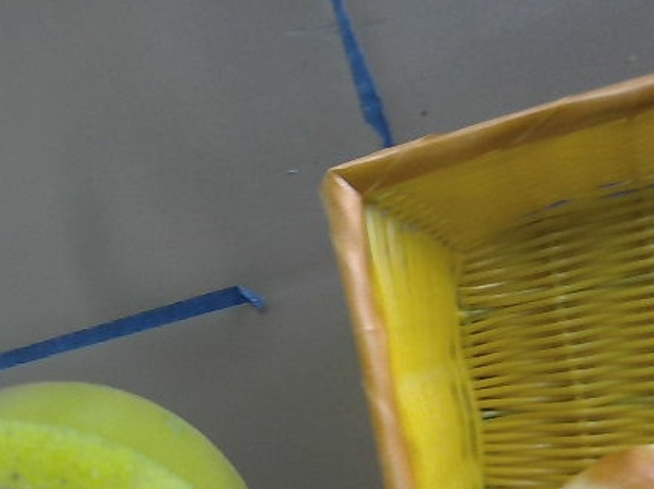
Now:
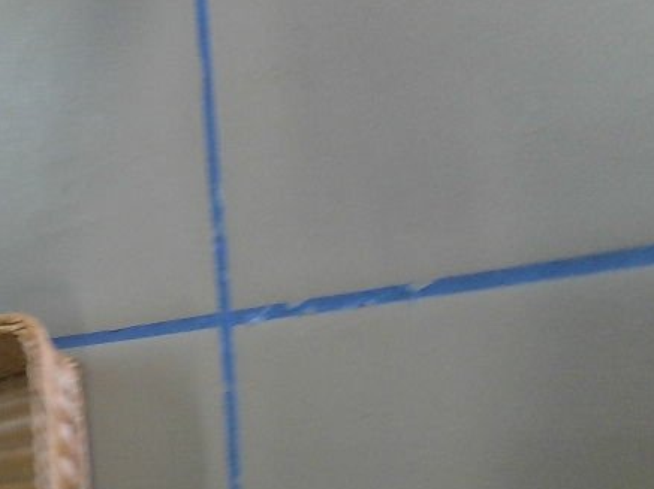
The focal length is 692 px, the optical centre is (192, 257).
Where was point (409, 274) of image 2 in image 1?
out of view
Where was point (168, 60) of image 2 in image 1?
out of view
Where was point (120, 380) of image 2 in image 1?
out of view
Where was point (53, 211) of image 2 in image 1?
out of view
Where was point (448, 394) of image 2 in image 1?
hidden
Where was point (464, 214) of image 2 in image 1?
[13, 292]
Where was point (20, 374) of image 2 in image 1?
out of view
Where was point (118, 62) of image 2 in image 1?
out of view
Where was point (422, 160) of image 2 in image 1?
out of view
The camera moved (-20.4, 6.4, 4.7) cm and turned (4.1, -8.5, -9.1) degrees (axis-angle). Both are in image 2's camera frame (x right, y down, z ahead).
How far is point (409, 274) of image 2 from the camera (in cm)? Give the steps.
Match in image 1: out of view, so can't triangulate
Estimated depth ≈ 40.2 cm
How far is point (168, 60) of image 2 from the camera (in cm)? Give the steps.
Match in image 1: out of view, so can't triangulate
Estimated depth ≈ 52.7 cm
